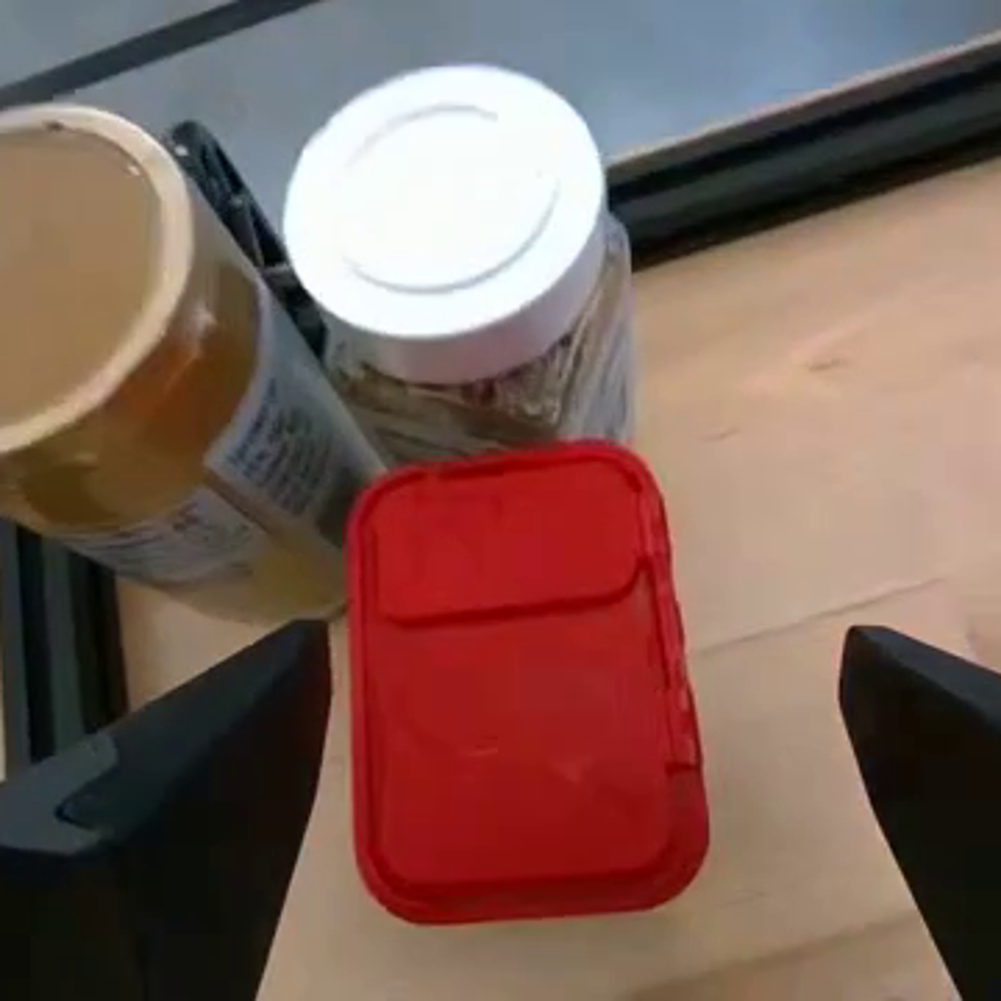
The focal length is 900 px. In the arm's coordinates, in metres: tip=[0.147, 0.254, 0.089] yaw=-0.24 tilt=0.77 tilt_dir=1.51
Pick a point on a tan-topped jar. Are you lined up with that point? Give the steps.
Tan-topped jar: at (43, 332)
Going straight down, the gripper lands at: (576, 691)
Error right in the image ≈ -0.070 m
Error up in the image ≈ 0.047 m
Image right, in the arm's axes = (cos(yaw), sin(yaw)) = (cos(-0.24), sin(-0.24)) = (0.971, -0.238)
Image up, in the arm's axes = (-sin(yaw), cos(yaw)) = (0.238, 0.971)
Move = error right * image right + error up * image up = -0.070 * (0.971, -0.238) + 0.047 * (0.238, 0.971) = (-0.057, 0.062) m
Goal = tip + move = (0.147, 0.254) + (-0.057, 0.062) = (0.090, 0.316) m
Length of the move = sqrt((-0.057)^2 + 0.062^2) = 0.084 m
Lined up (within 0.02 m)? 0.084 >= 0.02, so no
